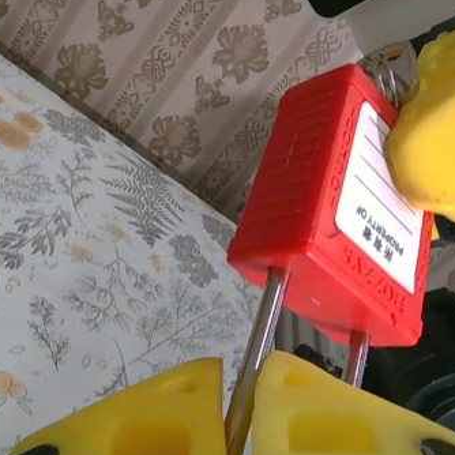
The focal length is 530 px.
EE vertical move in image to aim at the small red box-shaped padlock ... Up.
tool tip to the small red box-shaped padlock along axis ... 0.009 m.
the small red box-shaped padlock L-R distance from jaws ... Right 0.015 m.
